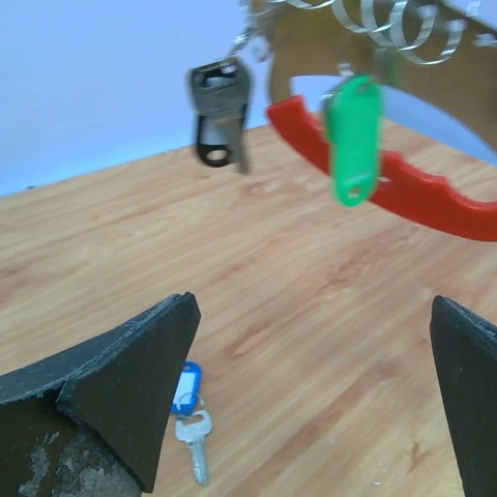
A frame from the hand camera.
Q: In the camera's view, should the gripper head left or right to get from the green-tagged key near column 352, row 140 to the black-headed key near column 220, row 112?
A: left
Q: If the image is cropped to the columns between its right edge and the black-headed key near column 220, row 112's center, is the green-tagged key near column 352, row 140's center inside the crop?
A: yes
